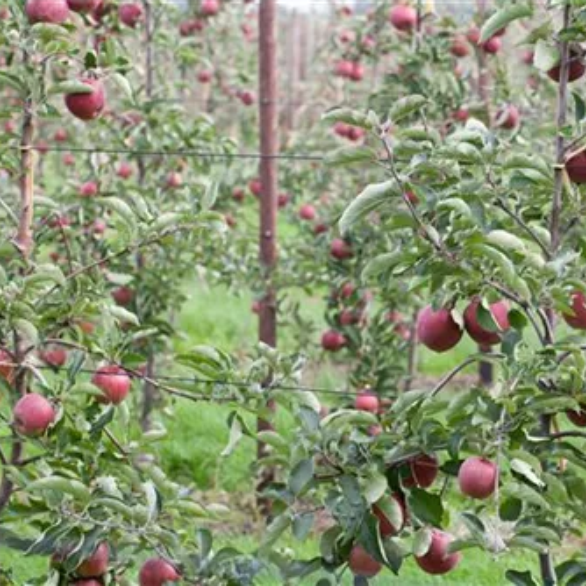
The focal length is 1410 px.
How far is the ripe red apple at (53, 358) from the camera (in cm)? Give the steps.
Edges: (39, 355), (67, 355)
Actual size ≈ 8.6 cm
Apparent size = 67 - 39 = 28 px
Depth = focal length × actual size / apparent size = 1410 × 8.6 / 28 = 433.1 cm
